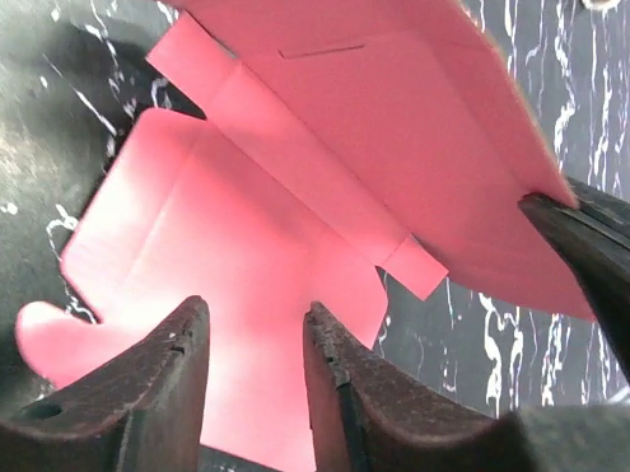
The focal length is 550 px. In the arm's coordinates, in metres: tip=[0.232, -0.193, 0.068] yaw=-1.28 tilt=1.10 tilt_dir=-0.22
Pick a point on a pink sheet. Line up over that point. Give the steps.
Pink sheet: pixel (364, 158)
Where the gripper would land: (142, 300)
Gap right in the image ~ 0.072 m
Gap up in the image ~ 0.053 m
Image right, in the arm's axes = (cos(yaw), sin(yaw)) = (cos(-1.28), sin(-1.28)) = (0.287, -0.958)
Image up, in the arm's axes = (-sin(yaw), cos(yaw)) = (0.958, 0.287)
Move = gap right * image right + gap up * image up = 0.072 * (0.287, -0.958) + 0.053 * (0.958, 0.287) = (0.071, -0.054) m
New position = tip + move = (0.232, -0.193) + (0.071, -0.054) = (0.303, -0.247) m
Length of the move = sqrt(0.071**2 + (-0.054)**2) = 0.089 m
Lined up before moving (within 0.02 m)? 0.089 >= 0.02, so no
